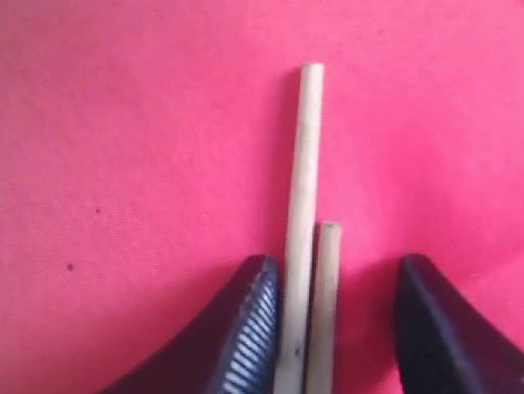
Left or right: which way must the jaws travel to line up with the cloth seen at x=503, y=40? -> right
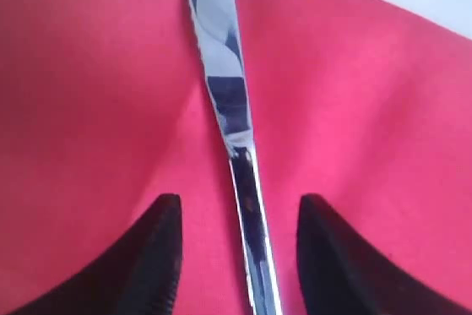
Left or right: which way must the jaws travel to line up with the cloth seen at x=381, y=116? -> right
